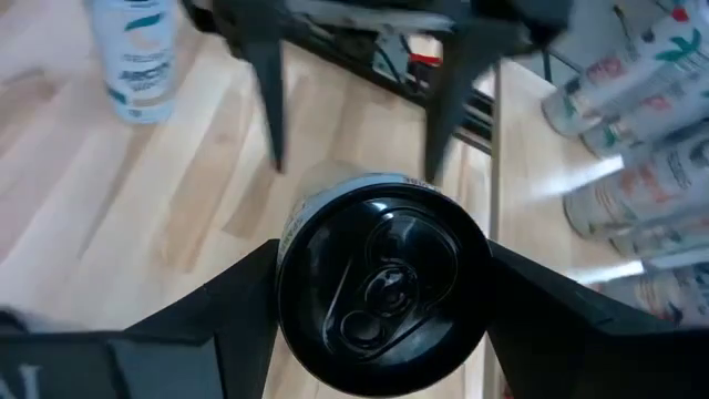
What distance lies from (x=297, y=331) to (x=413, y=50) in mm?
576

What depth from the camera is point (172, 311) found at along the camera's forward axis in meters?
0.064

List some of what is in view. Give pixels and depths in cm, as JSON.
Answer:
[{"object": "dark lid", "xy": [381, 282], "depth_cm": 8.7}]

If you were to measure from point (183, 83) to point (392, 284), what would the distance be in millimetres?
399

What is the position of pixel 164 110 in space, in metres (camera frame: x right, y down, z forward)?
(-0.189, -0.086, 0.360)

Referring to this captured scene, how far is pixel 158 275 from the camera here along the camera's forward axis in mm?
319

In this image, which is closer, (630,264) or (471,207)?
(630,264)

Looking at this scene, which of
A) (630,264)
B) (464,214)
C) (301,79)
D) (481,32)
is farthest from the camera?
(301,79)

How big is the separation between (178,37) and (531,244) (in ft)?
1.448

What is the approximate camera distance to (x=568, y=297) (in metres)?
0.069

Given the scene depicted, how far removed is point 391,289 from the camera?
8.7cm

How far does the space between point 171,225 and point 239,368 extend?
308 millimetres

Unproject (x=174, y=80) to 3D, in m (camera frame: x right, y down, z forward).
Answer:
(-0.197, -0.128, 0.397)

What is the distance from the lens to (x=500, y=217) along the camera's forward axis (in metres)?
0.316

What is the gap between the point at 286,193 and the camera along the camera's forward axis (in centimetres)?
40.1

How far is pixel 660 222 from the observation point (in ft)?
0.989

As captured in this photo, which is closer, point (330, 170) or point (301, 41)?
point (330, 170)

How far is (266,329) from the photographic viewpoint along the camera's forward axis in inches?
3.32
